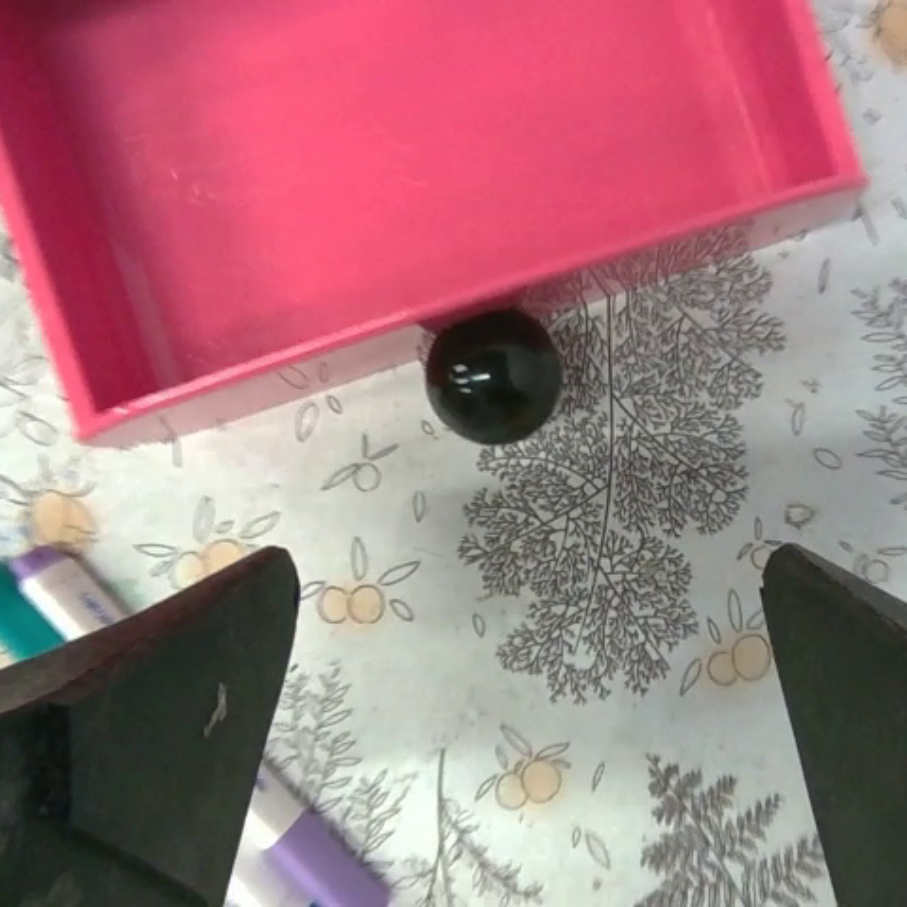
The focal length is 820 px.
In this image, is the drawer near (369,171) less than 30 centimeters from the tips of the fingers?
yes
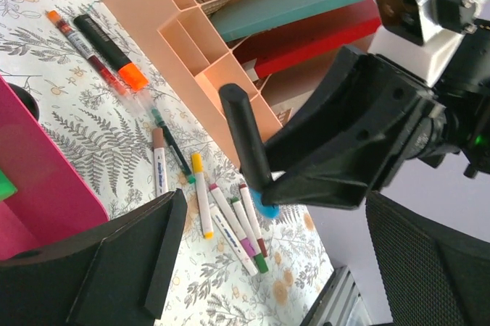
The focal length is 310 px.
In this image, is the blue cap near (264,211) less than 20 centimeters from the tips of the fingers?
yes
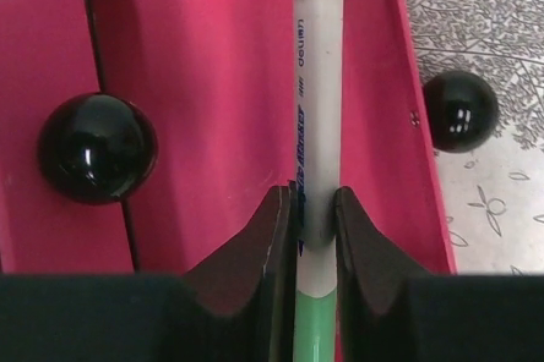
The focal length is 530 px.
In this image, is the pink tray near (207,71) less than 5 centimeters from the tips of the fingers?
no
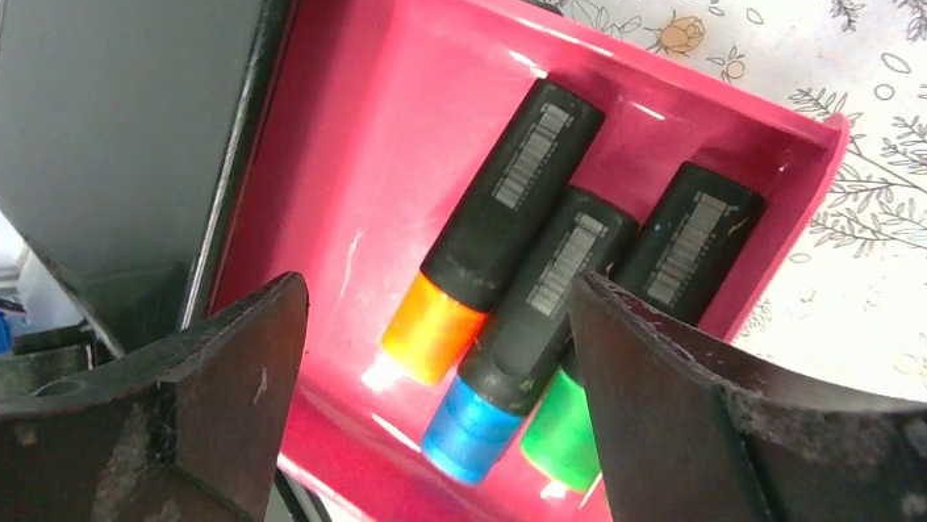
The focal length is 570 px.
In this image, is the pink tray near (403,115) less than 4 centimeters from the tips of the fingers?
no
